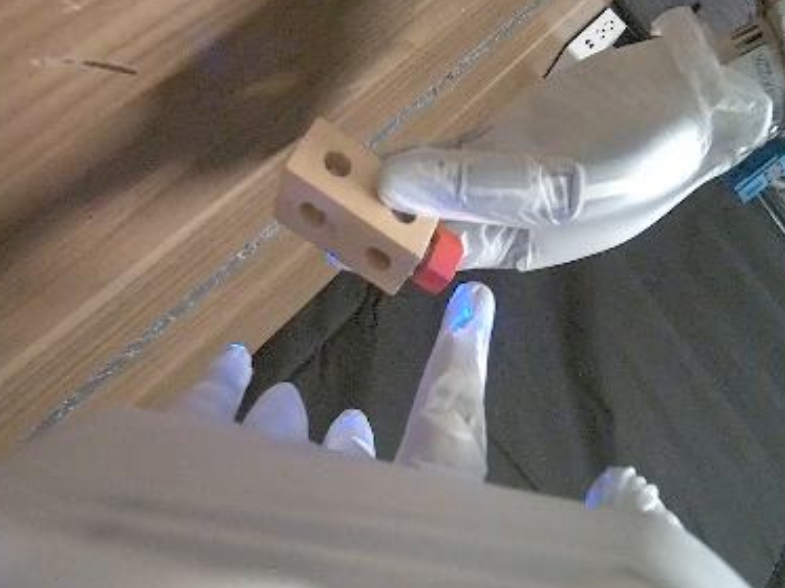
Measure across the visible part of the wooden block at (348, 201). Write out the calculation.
True size ≈ 5.8 cm
Endpoints: (289, 162), (425, 253)
Size in pixels = √((425 - 289)² + (253 - 162)²) = 164 px
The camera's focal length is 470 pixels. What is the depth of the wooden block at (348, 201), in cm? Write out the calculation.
Depth = focal length × true size / size in pixels = 470 × 5.8 / 164 = 16.6 cm
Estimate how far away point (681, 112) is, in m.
0.18
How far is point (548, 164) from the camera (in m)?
0.18
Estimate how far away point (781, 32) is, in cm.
17.7
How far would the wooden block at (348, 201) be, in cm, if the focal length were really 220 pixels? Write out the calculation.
Depth = focal length × true size / size in pixels = 220 × 5.8 / 164 = 7.8 cm
